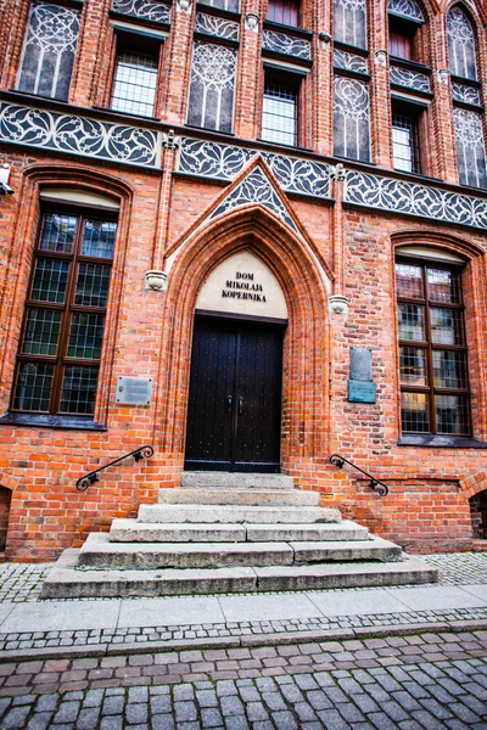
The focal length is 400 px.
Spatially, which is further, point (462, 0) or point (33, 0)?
point (462, 0)

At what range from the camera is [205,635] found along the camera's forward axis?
340cm

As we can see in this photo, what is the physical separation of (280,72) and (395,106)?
8.54ft

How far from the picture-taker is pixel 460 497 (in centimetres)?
678

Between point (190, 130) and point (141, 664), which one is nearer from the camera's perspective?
point (141, 664)

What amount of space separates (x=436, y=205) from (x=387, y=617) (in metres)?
7.18

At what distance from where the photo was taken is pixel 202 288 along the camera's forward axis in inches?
271

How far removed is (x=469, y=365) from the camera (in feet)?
25.2

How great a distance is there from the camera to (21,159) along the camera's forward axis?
6133mm

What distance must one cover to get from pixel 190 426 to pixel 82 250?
3339 mm

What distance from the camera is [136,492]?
562 cm

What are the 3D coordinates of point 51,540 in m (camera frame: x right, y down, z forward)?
(-2.53, 2.32, 5.31)

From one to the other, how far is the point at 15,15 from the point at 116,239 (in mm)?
4083

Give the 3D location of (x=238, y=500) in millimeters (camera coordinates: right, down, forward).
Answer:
(-78, 1935, 5742)

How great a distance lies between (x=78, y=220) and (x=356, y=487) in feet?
20.3

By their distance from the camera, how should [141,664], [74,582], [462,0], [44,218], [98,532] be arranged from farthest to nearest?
[462,0]
[44,218]
[98,532]
[74,582]
[141,664]

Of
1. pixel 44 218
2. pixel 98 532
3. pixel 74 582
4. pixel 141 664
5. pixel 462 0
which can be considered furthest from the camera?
pixel 462 0

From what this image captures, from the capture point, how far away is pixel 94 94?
6617 mm

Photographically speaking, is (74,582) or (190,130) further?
(190,130)

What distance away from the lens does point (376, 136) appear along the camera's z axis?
7801 mm

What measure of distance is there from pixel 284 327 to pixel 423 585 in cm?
436

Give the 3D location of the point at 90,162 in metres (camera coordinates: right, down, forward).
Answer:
(-2.40, -3.18, 6.32)

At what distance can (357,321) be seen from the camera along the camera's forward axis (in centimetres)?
689
